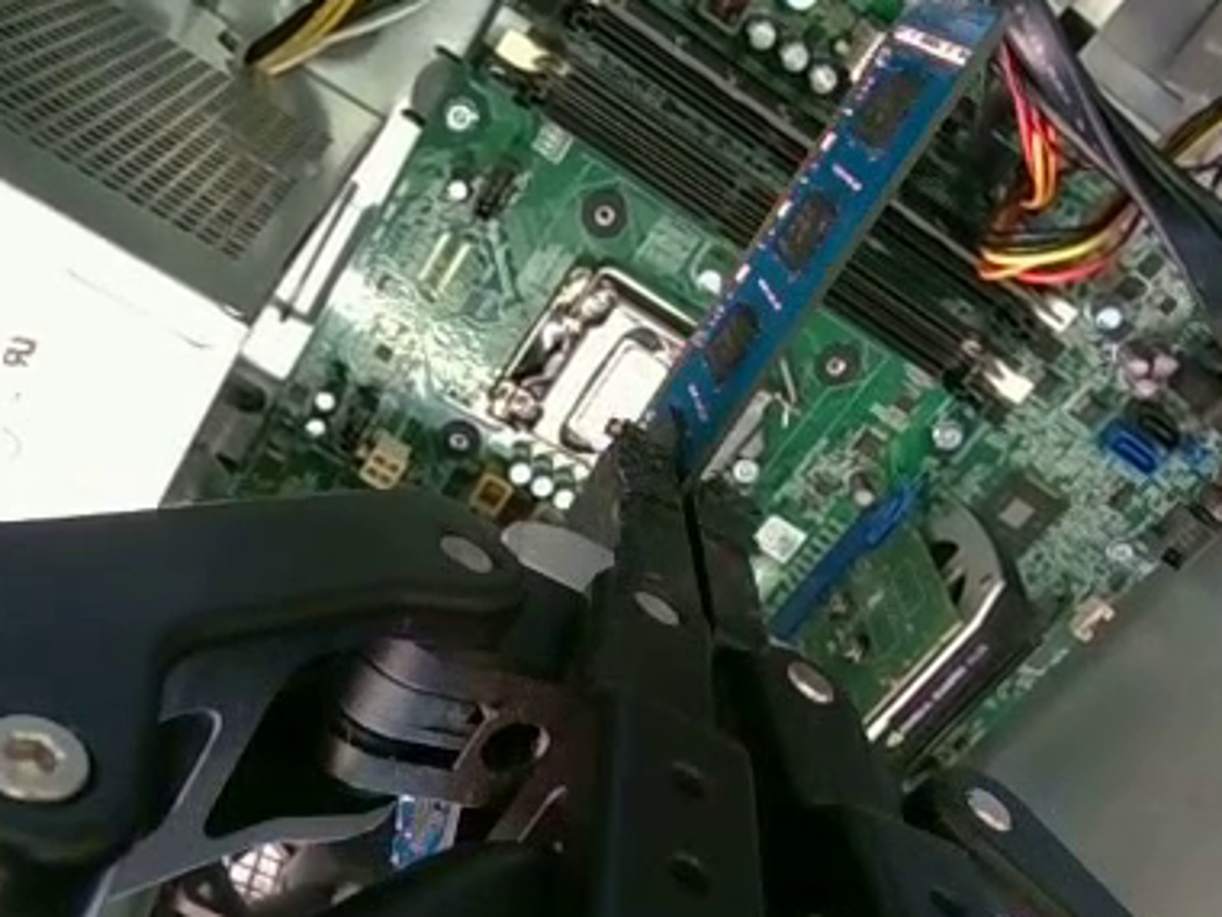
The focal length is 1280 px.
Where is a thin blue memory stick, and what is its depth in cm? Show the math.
Position in the image: (924, 62)
Opposite edges: (679, 423), (965, 3)
Apparent size = √((965 - 679)² + (423 - 3)²) = 508 px
Actual size ≈ 6.3 cm
Distance from the camera = focal length · actual size / apparent size = 1280 · 6.3 / 508 = 15.9 cm
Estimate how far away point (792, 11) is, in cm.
29.4
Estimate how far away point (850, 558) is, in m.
0.363
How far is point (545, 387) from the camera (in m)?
0.346
